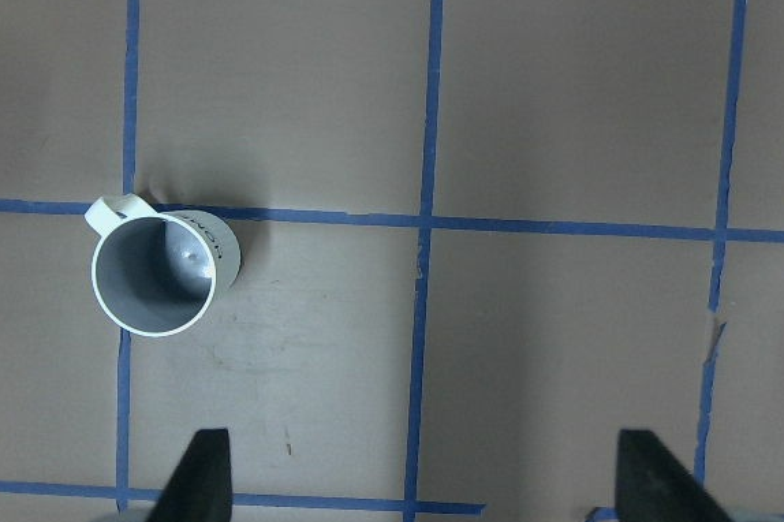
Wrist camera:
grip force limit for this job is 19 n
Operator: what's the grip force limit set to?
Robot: 19 n
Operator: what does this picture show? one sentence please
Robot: a light-coloured mug tipped over on a flat surface marked with a blue tape grid, seen from above a gripper.
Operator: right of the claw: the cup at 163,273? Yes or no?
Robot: no
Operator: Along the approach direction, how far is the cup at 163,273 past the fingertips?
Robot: around 360 mm
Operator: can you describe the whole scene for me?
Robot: a pale mug is lying on its side on a plain grey-beige surface, with its open end facing the camera. blue tape lines divide the surface into a grid, and a couple of the lines have gaps. two dark gripper fingers poke in at the bottom edge.
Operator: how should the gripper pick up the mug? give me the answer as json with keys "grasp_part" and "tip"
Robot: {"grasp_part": "rim or handle", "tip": "close gently and keep a steady hold so it doesn't slip or roll"}
